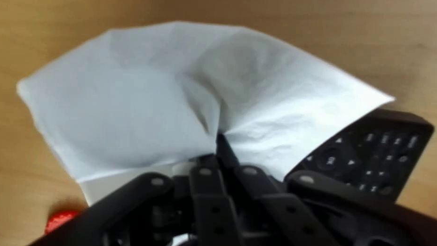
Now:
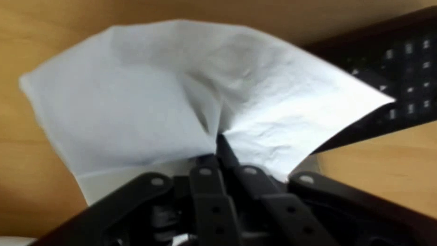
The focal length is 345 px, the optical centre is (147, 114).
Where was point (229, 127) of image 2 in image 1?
moved
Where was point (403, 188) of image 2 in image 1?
out of view
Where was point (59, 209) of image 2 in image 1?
out of view
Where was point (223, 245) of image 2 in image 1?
on the gripper
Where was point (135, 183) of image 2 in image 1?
on the gripper
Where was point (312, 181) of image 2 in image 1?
on the gripper
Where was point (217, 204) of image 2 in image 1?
on the gripper
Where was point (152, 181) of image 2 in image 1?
on the gripper
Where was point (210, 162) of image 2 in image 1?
on the gripper
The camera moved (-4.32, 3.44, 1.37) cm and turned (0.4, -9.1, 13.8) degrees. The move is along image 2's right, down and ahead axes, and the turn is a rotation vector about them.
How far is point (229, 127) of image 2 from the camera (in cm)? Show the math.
Same point in image 1: it moved, so can't triangulate
Estimated depth ≈ 15.7 cm
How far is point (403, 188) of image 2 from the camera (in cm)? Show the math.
Same point in image 1: out of view, so can't triangulate
Estimated depth ≈ 22.2 cm
